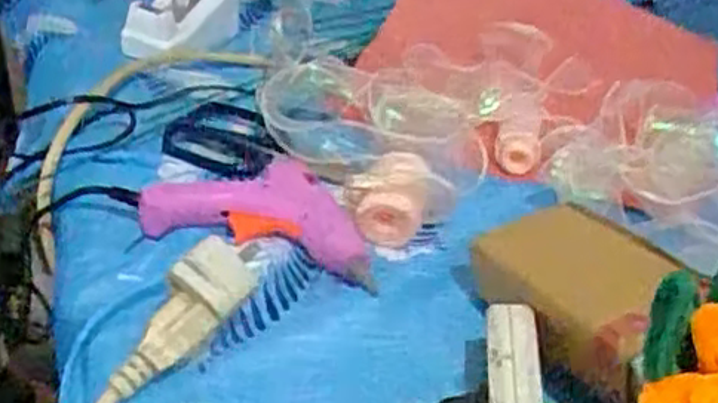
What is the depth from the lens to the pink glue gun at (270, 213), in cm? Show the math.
Edges: (139, 194), (370, 252)
Physical span across the line of sight ≈ 13.7 cm
Span in the image = sqrt((370 - 139)^2 + (252 - 194)^2) = 238 px
Focal length ≈ 950 px
Depth = focal length * physical span / span in the image = 950 * 13.7 / 238 = 54.7 cm
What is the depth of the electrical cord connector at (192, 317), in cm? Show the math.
Edges: (238, 248), (109, 388)
Physical span across the line of sight ≈ 8.9 cm
Span in the image = sqrt((238 - 109)^2 + (388 - 248)^2) = 190 px
Depth = focal length * physical span / span in the image = 950 * 8.9 / 190 = 44.5 cm
